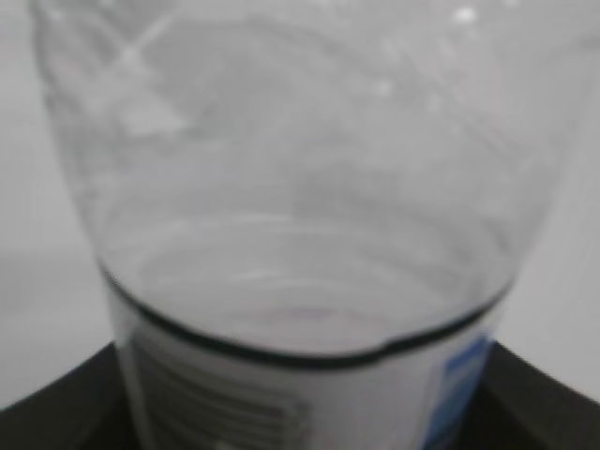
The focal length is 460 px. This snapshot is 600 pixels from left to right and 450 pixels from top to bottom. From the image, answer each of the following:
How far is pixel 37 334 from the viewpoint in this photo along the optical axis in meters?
0.283

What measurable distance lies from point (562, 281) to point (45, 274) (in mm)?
387

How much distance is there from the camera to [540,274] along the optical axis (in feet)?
1.262

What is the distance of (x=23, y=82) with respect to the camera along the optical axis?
458 mm

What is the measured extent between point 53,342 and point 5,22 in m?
0.412

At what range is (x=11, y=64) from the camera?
469 millimetres

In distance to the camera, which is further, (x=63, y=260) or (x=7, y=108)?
(x=7, y=108)

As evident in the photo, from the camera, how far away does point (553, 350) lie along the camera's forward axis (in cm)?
37.3

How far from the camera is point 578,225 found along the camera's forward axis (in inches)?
14.57

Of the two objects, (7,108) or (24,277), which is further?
(7,108)

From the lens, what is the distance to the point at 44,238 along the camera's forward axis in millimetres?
336

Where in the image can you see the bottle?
[300,187]

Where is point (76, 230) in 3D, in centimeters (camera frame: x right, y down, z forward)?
(-17.3, 1.7, 35.6)

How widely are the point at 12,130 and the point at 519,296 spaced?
459 mm

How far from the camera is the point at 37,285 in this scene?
0.307m

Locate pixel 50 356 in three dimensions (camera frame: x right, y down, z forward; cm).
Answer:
(-15.1, 8.9, 27.8)

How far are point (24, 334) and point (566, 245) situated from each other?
393 mm
